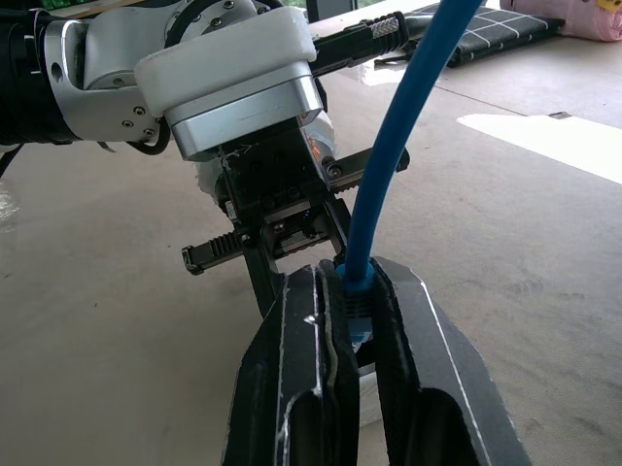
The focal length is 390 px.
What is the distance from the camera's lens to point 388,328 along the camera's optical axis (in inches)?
2.71

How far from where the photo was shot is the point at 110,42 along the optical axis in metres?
0.163

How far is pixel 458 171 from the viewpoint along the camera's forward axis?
23.6 centimetres

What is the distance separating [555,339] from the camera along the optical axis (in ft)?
0.457

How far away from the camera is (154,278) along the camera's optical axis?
214mm

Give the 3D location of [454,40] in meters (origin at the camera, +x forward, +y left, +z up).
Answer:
(0.060, -0.023, 0.030)

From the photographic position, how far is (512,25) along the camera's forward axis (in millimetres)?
399

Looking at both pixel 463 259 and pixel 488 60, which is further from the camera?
pixel 488 60

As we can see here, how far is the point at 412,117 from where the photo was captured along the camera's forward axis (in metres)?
0.065

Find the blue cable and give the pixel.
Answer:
(394,147)

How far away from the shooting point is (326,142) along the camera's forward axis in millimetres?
159

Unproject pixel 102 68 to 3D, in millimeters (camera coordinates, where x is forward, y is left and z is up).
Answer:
(163, 88, 70)

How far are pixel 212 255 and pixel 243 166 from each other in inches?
1.77

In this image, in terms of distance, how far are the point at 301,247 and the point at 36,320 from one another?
161mm

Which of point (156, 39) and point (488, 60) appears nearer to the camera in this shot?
point (156, 39)

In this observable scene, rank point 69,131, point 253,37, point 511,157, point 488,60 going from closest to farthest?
point 253,37 < point 69,131 < point 511,157 < point 488,60

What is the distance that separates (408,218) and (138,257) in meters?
0.162

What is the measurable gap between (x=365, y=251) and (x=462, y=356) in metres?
0.027
